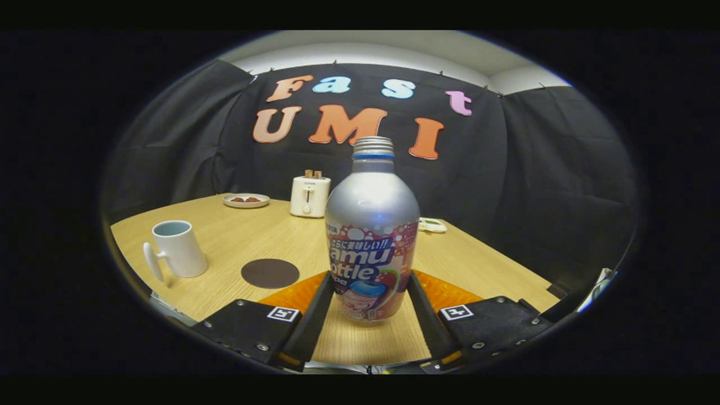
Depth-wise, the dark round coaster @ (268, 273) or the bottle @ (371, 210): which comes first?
The bottle.
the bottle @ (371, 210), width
~0.059 m.
